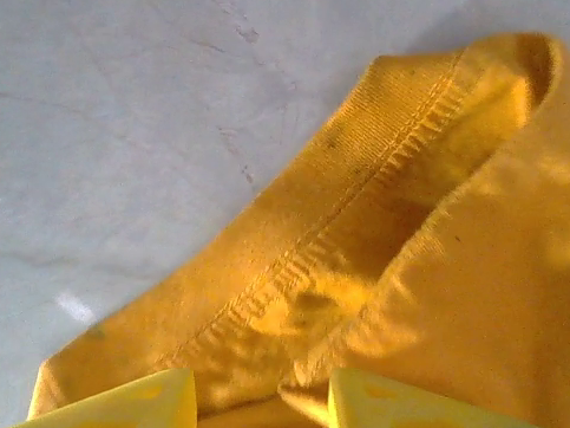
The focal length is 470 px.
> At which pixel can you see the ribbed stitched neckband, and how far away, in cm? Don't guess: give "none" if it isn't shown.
x=407, y=146, 13.4 centimetres
